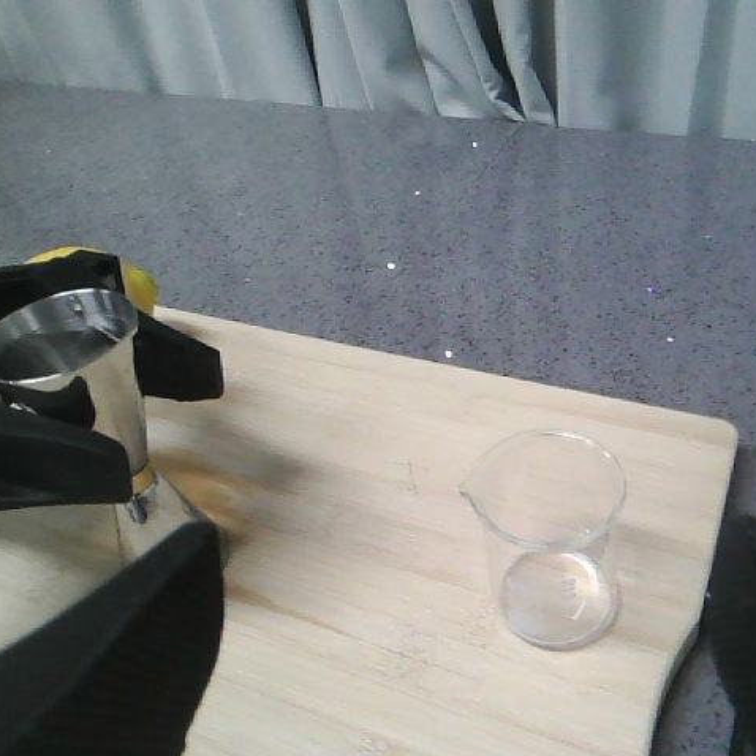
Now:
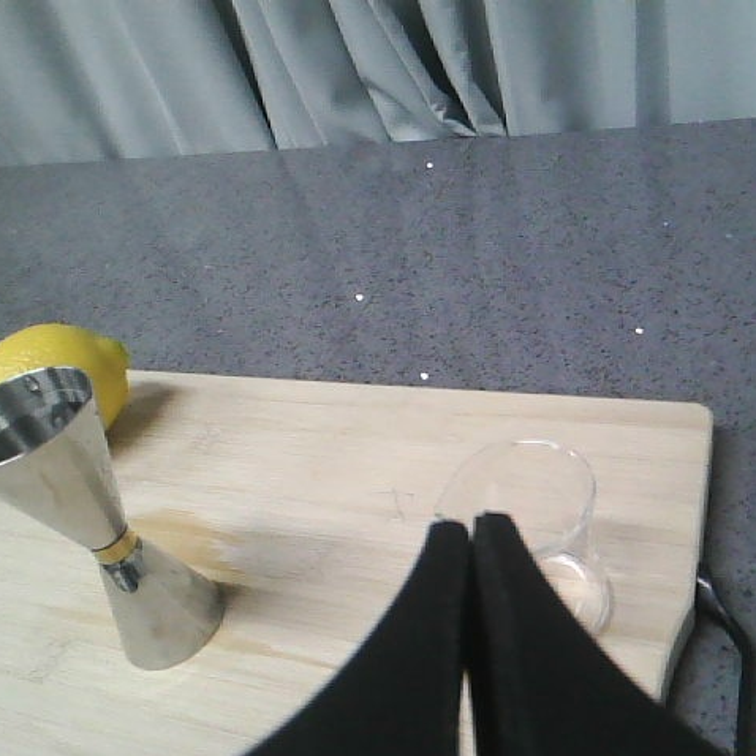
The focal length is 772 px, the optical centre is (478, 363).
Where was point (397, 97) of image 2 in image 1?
[451, 70]
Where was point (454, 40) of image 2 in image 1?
[519, 20]
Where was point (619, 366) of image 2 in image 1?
[646, 372]
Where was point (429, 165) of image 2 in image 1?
[474, 144]
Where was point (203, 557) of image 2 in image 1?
[212, 501]
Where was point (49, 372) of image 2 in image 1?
[95, 294]
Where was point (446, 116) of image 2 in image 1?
[498, 97]
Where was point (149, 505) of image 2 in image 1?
[161, 442]
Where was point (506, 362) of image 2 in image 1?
[532, 352]
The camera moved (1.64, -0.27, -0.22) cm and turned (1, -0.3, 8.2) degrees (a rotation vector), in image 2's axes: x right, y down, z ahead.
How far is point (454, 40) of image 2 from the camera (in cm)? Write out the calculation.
Match in image 1: (519, 20)
Lens distortion: small
Without the rotation = (519, 20) rotated by (-1, 0.3, -8.2) degrees = (475, 33)
Shift in x = 475 − 454 = 21 px
Pixels from centre = 475 − 478 = -3 px
Depth = (focal length × move right − pixels from centre × move ahead) / shift = (772 × 1.64 − (-3) × (-0.22)) / 21 = (1266.08 − 0.66) / 21 = 1265.42 / 21 = 60.3 cm
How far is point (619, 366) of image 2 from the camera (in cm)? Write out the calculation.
Match in image 1: (646, 372)
Lens distortion: small
Without the rotation = (646, 372) rotated by (-1, 0.3, -8.2) degrees = (651, 361)
Shift in x = 651 − 619 = 32 px
Pixels from centre = 651 − 478 = 173 px
Depth = (focal length × move right − pixels from centre × move ahead) / shift = (772 × 1.64 − 173 × (-0.22)) / 32 = (1266.08 − (-38.06)) / 32 = 1304.14 / 32 = 40.8 cm
